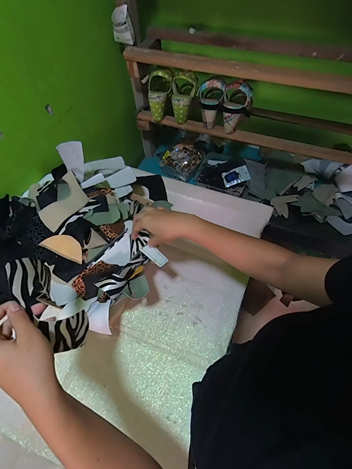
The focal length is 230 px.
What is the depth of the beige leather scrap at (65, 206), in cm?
54.2
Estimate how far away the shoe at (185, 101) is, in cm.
75.1
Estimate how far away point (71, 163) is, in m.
0.550
